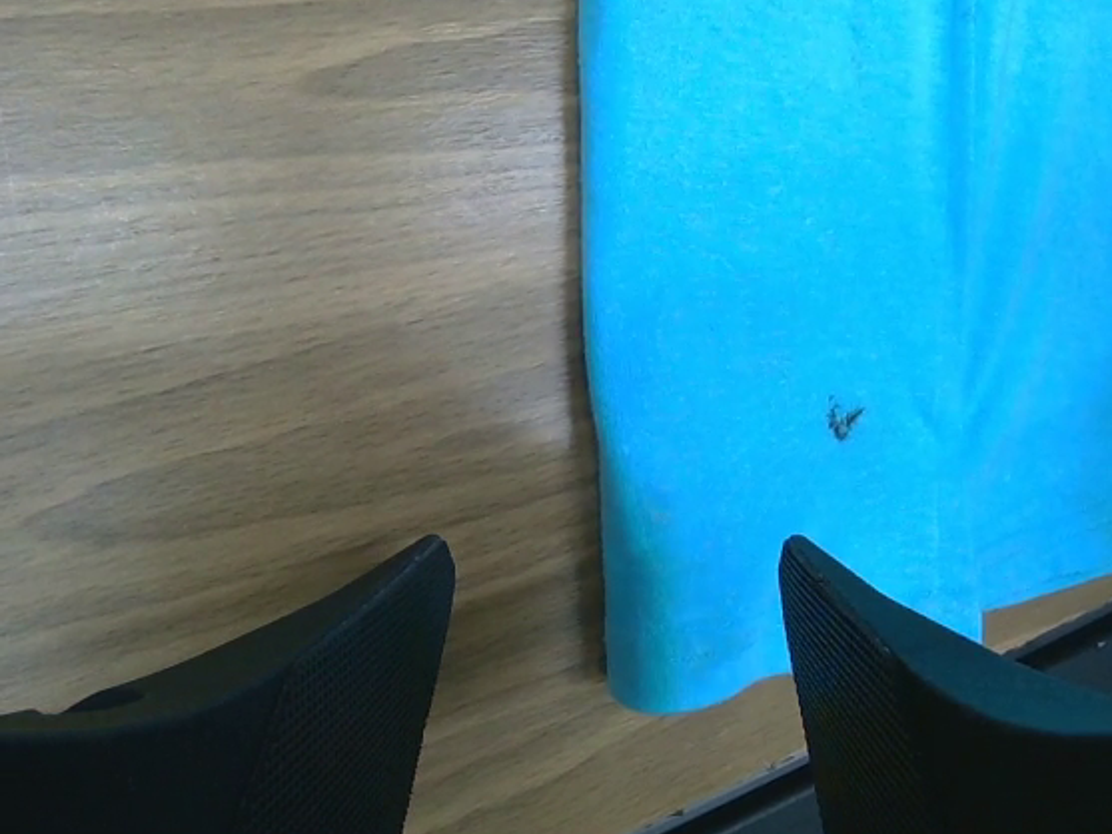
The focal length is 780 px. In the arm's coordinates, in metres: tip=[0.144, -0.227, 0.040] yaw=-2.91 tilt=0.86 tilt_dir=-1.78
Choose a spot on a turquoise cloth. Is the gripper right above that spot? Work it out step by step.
Turquoise cloth: at (893, 200)
Where the gripper would land: (557, 528)
Offset right in the image ~ 0.091 m
Offset up in the image ~ 0.078 m
Image right, in the arm's axes = (cos(yaw), sin(yaw)) = (cos(-2.91), sin(-2.91)) = (-0.973, -0.230)
Image up, in the arm's axes = (-sin(yaw), cos(yaw)) = (0.230, -0.973)
Move = offset right * image right + offset up * image up = 0.091 * (-0.973, -0.230) + 0.078 * (0.230, -0.973) = (-0.071, -0.097) m
New position = tip + move = (0.144, -0.227) + (-0.071, -0.097) = (0.073, -0.324) m
Length of the move = sqrt((-0.071)**2 + (-0.097)**2) = 0.120 m
Lined up (within 0.02 m)? 0.120 >= 0.02, so no
